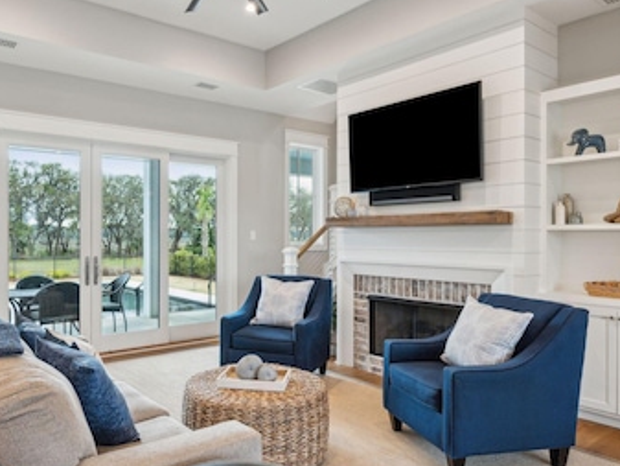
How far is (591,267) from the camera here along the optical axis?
3.99 m

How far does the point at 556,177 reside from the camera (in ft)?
13.3

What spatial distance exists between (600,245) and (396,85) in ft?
6.66

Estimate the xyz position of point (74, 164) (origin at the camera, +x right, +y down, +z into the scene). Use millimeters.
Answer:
(-2315, -665, 4831)

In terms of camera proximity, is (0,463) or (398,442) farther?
(398,442)

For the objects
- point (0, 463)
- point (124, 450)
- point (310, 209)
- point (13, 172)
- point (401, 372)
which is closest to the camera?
point (0, 463)

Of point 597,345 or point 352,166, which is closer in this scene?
point 597,345

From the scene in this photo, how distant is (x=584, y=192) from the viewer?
4020mm

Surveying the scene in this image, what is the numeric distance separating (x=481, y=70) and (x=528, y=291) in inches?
66.0

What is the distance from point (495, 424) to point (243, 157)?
422 cm

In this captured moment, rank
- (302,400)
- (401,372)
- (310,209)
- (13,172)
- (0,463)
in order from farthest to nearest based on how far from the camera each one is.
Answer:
1. (310,209)
2. (13,172)
3. (401,372)
4. (302,400)
5. (0,463)

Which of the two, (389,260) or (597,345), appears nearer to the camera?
(597,345)

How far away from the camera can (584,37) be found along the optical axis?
4.06 m

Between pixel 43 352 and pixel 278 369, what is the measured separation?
1411 millimetres

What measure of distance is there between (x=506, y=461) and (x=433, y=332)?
5.13 feet

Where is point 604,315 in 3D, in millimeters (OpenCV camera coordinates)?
(1889, 539, 3572)

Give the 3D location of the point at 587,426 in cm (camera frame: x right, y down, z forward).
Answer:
(179, 127, 359)

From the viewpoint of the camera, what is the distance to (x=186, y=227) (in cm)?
567

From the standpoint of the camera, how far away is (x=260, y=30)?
16.3ft

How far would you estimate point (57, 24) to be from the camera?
4.04m

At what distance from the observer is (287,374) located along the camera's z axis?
288 centimetres

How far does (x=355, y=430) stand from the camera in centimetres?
331

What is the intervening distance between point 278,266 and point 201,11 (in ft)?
10.4
